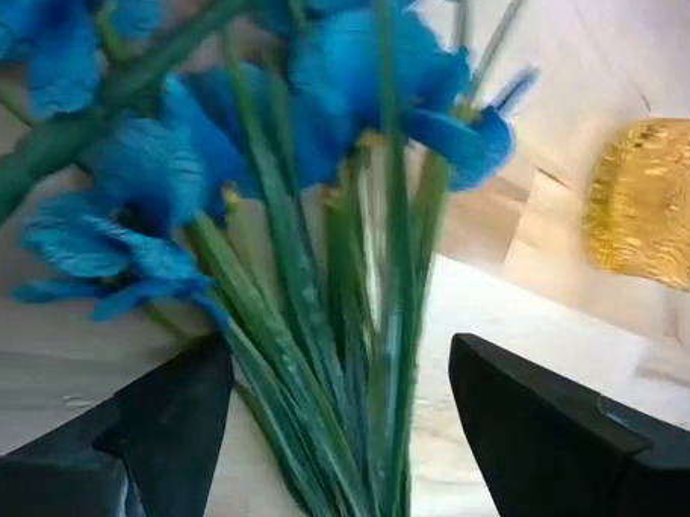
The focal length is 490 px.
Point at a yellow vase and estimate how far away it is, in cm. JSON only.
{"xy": [678, 200], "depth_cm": 15.5}
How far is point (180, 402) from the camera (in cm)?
7.6
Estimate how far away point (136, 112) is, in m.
0.083
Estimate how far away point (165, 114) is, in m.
0.085
